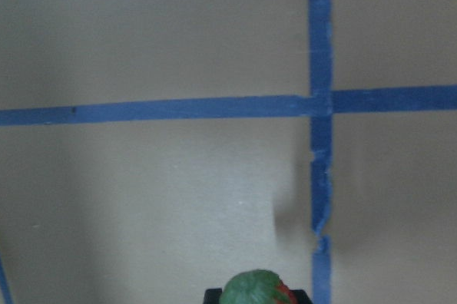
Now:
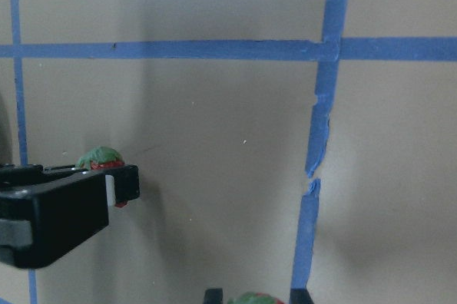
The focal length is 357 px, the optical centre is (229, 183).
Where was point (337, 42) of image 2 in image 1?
[328, 96]
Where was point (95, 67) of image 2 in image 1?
[54, 134]
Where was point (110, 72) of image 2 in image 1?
[73, 139]
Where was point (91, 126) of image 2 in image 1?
[61, 197]
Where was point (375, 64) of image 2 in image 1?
[372, 116]
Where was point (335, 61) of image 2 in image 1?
[328, 115]
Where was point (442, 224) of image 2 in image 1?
out of view
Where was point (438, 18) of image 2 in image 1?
[435, 66]
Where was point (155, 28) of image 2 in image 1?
[118, 89]
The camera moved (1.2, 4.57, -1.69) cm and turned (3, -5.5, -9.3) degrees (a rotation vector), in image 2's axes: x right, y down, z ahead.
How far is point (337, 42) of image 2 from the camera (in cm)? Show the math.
Match in image 1: (328, 96)
Lens distortion: small
Without the rotation = (328, 96) rotated by (-3, 5.5, 9.3) degrees = (376, 133)
Disparity in y = 133 - 42 = 91 px
Pixels from centre = 133 - 183 = -50 px
Depth = (focal length * move down - pixels from centre * move ahead) / disparity = (357 * 4.57 - (-50) * (-1.69)) / 91 = (1631.49 - 84.5) / 91 = 1546.99 / 91 = 17.0 cm
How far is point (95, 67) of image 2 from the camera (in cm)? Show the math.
Match in image 1: (54, 134)
Lens distortion: small
Without the rotation = (54, 134) rotated by (-3, 5.5, 9.3) degrees = (104, 131)
Disparity in y = 131 - 67 = 64 px
Pixels from centre = 131 - 183 = -52 px
Depth = (focal length * move down - pixels from centre * move ahead) / disparity = (357 * 4.57 - (-52) * (-1.69)) / 64 = (1631.49 - 87.88) / 64 = 1543.61 / 64 = 24.1 cm
